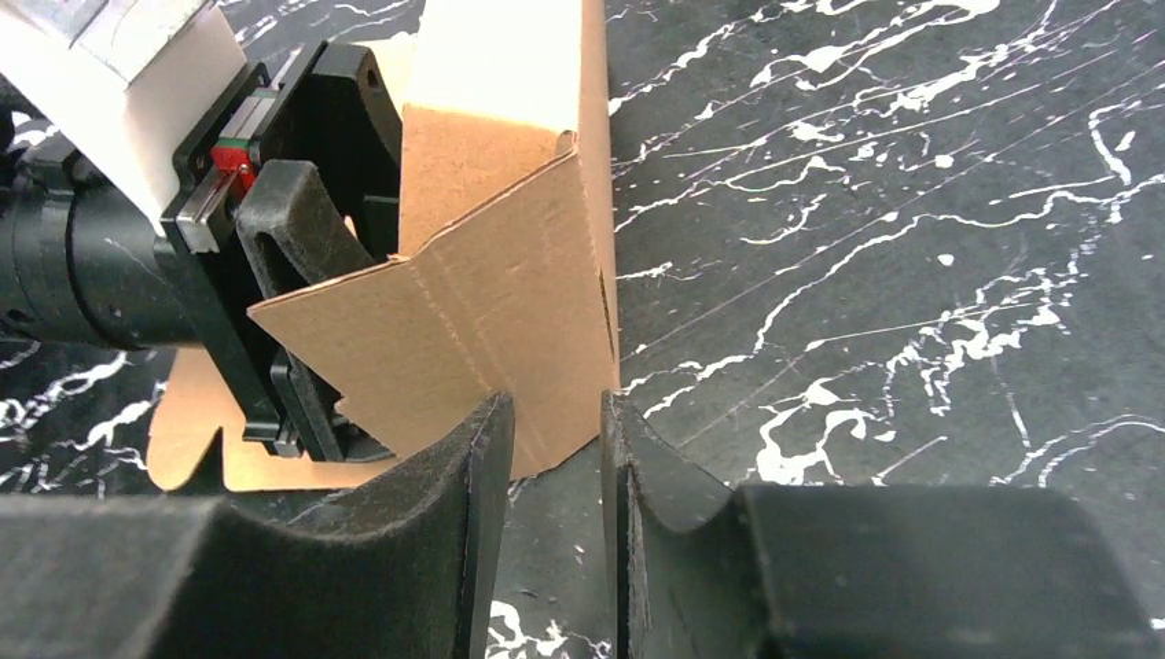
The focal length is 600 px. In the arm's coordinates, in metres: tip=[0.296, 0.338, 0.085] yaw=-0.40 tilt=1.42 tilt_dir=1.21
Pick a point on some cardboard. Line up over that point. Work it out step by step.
Cardboard: pixel (478, 316)
Where the gripper would land: (598, 485)
Gap right in the image ≈ -0.010 m
Gap up in the image ≈ 0.010 m
Image right, in the arm's axes = (cos(yaw), sin(yaw)) = (cos(-0.40), sin(-0.40)) = (0.921, -0.389)
Image up, in the arm's axes = (-sin(yaw), cos(yaw)) = (0.389, 0.921)
Move = gap right · image right + gap up · image up = -0.010 · (0.921, -0.389) + 0.010 · (0.389, 0.921) = (-0.005, 0.013) m
New position = tip + move = (0.296, 0.338) + (-0.005, 0.013) = (0.291, 0.351) m
Length of the move = √((-0.005)² + 0.013²) = 0.014 m
Lined up before moving (within 0.02 m)? 0.014 < 0.02, so yes
